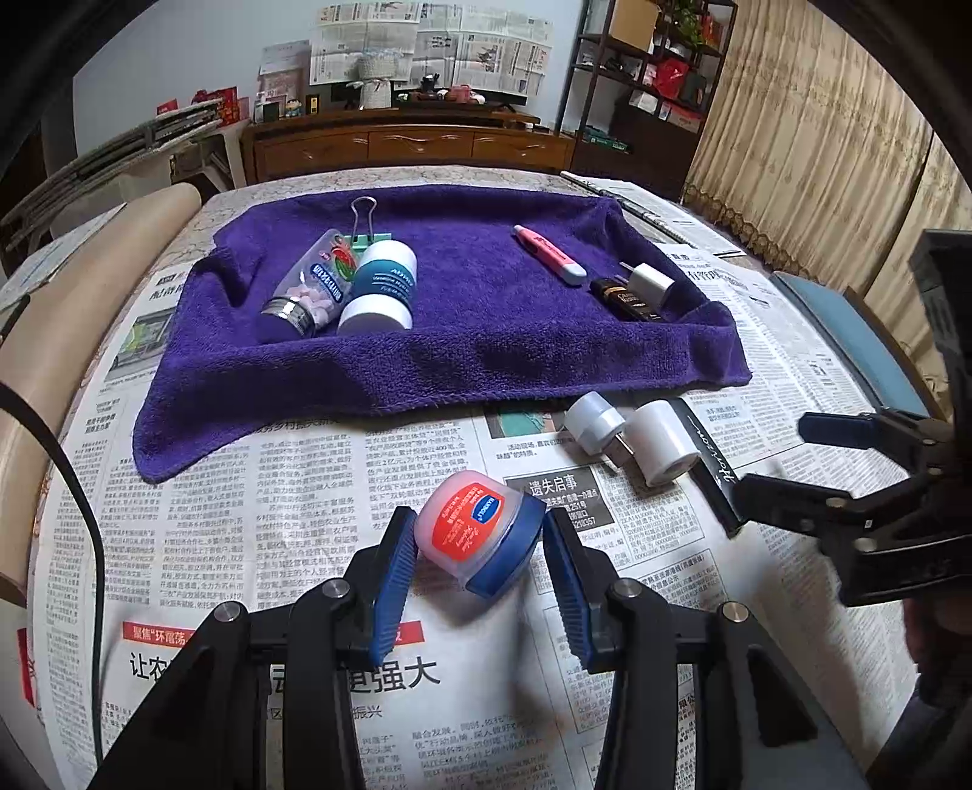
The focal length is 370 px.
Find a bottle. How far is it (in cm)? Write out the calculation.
Position in the image: (477, 527)
Edge pixels: (423, 507), (530, 557)
Size in the image = √((530 - 423)² + (557 - 507)²) = 118 px
Real size ≈ 3.4 cm
Distance from the camera = focal length · real size / size in the image = 370 · 3.4 / 118 = 10.7 cm
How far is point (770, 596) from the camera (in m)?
0.130
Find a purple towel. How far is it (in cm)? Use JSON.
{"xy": [501, 330], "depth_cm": 15.7}
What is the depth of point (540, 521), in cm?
10.7
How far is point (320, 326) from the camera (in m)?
0.179
